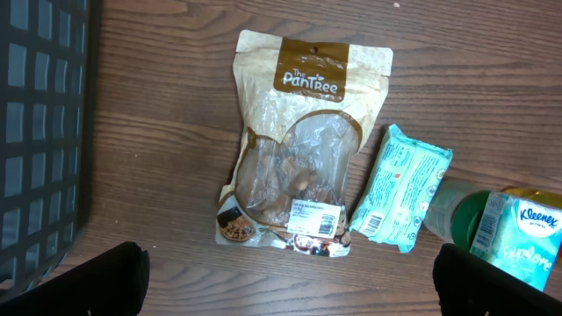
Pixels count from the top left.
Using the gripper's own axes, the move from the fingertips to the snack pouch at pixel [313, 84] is 3 cm to the right, 2 cm up and 21 cm forward.
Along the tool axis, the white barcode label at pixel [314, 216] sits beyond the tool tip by 16 cm.
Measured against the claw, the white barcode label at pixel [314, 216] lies right.
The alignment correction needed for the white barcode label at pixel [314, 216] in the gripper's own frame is 3 cm to the right and 10 cm down.
